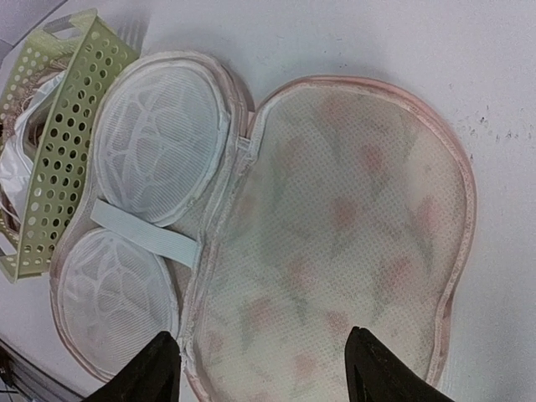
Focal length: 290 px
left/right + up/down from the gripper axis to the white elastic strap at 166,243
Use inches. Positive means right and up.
-3.1, -1.7
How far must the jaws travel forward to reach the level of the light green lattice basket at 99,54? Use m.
0.214
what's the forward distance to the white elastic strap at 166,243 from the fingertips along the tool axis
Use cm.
12.7
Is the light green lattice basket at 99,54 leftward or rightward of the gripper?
left
